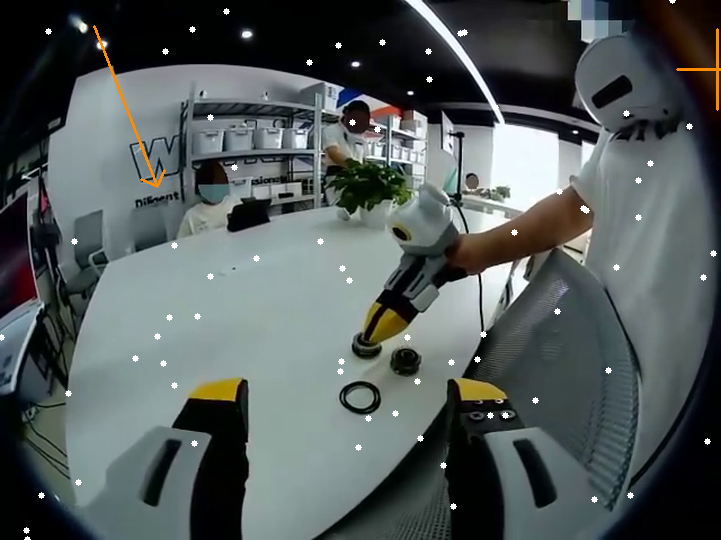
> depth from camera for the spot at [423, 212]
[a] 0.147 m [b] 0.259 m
b
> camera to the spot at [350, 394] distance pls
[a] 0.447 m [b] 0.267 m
b
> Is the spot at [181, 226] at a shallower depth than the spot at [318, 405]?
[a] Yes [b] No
b
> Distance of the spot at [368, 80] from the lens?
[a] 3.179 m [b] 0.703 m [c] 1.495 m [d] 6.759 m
a
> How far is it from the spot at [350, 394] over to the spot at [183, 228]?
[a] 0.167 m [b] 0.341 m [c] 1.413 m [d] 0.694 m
c
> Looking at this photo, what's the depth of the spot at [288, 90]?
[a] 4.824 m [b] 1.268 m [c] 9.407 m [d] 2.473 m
d
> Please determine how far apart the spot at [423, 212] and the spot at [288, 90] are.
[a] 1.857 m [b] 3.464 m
b
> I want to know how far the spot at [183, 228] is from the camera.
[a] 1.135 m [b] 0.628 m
a
